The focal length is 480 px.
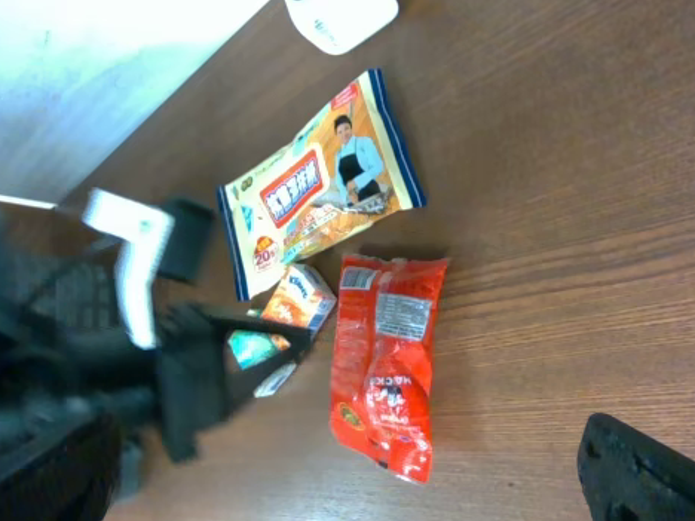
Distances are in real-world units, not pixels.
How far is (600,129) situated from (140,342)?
30.6cm

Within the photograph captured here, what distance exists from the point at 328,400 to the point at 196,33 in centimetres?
49.1

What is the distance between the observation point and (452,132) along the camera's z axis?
0.387 meters

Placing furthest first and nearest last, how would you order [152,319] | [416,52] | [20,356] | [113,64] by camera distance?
[113,64], [416,52], [152,319], [20,356]

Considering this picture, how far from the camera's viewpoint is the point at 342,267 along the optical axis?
423 mm

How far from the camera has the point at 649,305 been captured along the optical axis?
28.3cm

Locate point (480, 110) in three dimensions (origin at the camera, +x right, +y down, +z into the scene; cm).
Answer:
(10.3, -11.6, 37.2)

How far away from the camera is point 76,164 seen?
0.881 metres

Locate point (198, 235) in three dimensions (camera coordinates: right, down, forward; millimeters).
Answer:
(-77, -13, 248)

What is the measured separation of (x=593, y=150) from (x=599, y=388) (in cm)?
15.2

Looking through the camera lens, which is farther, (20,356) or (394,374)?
(394,374)

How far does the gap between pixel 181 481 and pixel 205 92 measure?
1.668 ft

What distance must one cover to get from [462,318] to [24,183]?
3.037 feet

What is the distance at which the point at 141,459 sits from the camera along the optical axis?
2.196 feet

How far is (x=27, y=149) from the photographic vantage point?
2.680 ft

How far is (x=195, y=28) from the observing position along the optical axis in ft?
2.008

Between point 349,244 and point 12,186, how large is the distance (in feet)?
2.704

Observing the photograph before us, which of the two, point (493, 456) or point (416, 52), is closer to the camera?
point (493, 456)

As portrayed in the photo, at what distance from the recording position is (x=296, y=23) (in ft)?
1.461

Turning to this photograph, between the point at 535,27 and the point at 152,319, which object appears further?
the point at 535,27

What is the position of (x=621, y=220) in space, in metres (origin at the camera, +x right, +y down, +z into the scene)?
(0.170, -0.025, 0.298)

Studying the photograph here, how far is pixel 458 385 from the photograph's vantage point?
36.0 centimetres

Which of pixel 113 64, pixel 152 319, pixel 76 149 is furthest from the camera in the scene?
pixel 76 149
